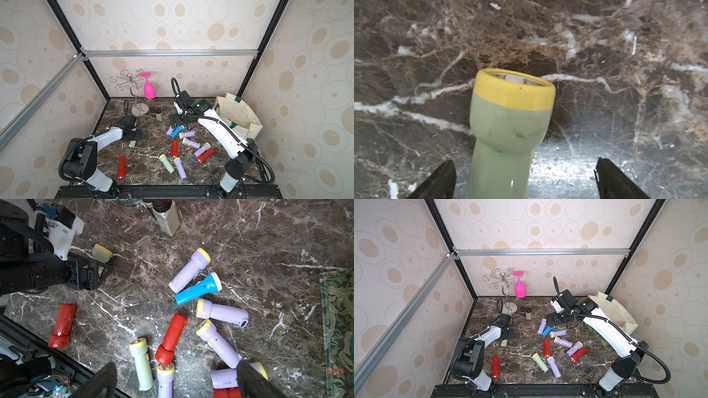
Sideways move to line up with the green torch at 506,132, please. Use a full sentence.
Answer:
The arm's lateral step to align the jaws with the green torch at 506,132 is 0.009m left.
In the wrist camera, up or down from the end effector centerline, how far is the green torch at 506,132? Use a full sentence.
Answer:
In the gripper's frame, the green torch at 506,132 sits relative to its pointing line, up or down, at 0.030m up.
